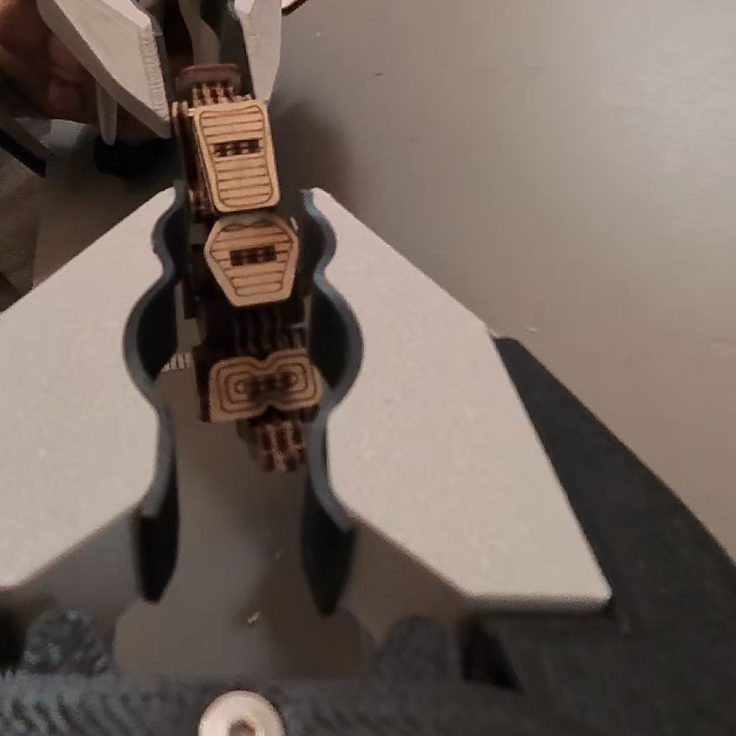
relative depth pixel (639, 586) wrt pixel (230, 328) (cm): -6.9
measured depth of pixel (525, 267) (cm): 18.5
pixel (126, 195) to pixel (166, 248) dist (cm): 19.5
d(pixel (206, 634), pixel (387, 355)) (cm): 12.2
